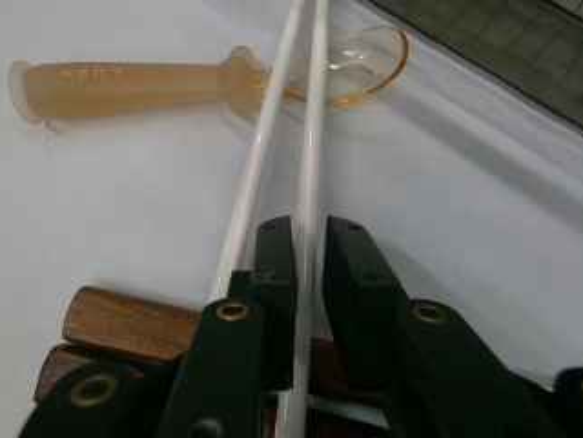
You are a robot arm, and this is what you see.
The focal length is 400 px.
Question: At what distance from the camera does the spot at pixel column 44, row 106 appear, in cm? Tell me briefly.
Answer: Approximately 12.7 centimetres.

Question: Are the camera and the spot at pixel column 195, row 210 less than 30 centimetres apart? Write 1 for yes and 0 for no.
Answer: 1

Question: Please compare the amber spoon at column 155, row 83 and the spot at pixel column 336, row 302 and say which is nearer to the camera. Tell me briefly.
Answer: The spot at pixel column 336, row 302.

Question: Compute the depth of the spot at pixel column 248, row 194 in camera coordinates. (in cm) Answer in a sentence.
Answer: The depth is 12.7 centimetres.

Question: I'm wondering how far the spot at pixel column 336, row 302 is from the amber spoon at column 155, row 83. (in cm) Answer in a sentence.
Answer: I'd say 9.3 centimetres.

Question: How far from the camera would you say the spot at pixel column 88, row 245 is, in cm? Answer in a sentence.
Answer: The depth is 12.2 centimetres.

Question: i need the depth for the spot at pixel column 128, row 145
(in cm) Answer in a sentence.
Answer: The depth is 13.3 centimetres.

